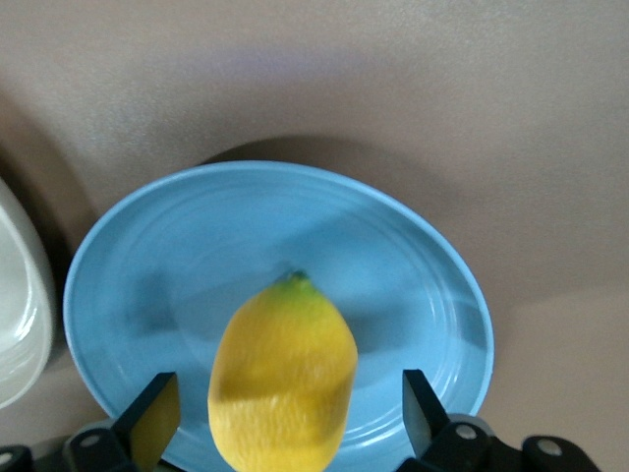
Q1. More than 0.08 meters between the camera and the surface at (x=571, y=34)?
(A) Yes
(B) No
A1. A

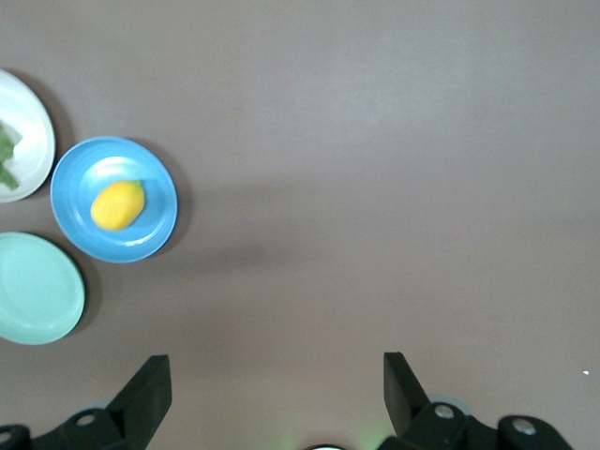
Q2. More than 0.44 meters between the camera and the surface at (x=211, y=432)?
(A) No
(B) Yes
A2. B

